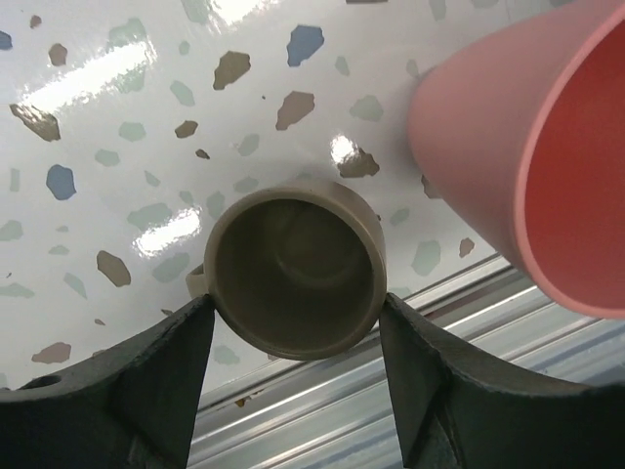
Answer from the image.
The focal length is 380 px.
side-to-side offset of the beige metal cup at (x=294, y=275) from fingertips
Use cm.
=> left 0.4 centimetres
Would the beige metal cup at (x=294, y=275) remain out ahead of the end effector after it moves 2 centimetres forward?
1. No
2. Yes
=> 2
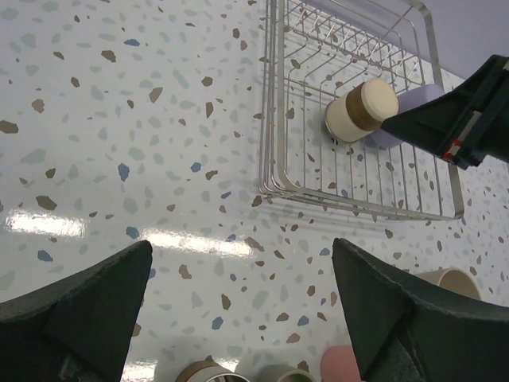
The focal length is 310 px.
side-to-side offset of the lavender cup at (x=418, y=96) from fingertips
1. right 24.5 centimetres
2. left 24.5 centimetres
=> 1
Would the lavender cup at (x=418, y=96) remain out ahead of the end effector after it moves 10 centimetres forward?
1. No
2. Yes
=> 2
